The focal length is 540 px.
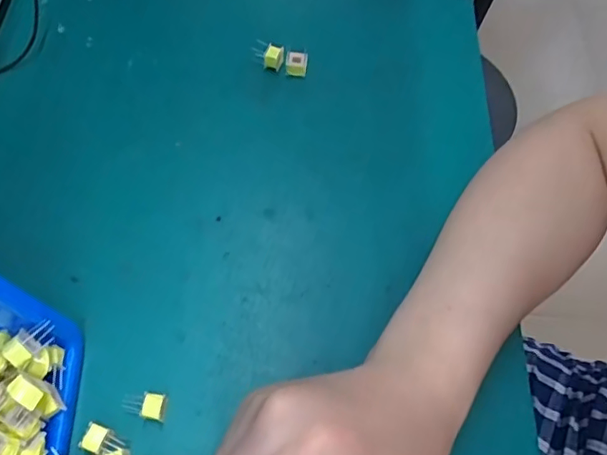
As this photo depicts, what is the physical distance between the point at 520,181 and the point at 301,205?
138 mm

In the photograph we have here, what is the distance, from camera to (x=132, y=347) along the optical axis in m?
0.32

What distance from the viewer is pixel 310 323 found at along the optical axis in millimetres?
330

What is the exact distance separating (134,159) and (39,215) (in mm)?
74

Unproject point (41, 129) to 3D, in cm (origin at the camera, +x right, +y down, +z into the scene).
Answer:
(-19.1, -7.2, 38.3)

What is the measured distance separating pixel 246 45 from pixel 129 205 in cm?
16.0

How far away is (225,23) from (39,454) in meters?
0.33

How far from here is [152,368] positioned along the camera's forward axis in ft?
1.02

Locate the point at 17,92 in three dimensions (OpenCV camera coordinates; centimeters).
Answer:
(-21.6, -10.2, 39.6)

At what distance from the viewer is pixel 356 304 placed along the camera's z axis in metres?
0.34

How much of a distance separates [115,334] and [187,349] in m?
0.04

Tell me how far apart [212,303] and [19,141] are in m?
0.19

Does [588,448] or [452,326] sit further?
[588,448]

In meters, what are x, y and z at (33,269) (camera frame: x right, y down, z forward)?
(-0.170, 0.026, 0.329)

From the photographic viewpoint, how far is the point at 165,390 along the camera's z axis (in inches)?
12.05

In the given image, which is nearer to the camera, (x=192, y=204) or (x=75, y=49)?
(x=192, y=204)

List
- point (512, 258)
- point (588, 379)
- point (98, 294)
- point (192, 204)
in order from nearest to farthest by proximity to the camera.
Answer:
1. point (512, 258)
2. point (98, 294)
3. point (192, 204)
4. point (588, 379)

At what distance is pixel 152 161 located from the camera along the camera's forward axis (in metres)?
0.38

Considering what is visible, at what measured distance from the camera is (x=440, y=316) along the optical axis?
26.2 centimetres

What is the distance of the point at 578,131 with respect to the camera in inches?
13.24

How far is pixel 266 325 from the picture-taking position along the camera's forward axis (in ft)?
1.07

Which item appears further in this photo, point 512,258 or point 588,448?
point 588,448

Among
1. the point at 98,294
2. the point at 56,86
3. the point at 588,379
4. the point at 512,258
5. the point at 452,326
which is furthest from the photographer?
the point at 588,379
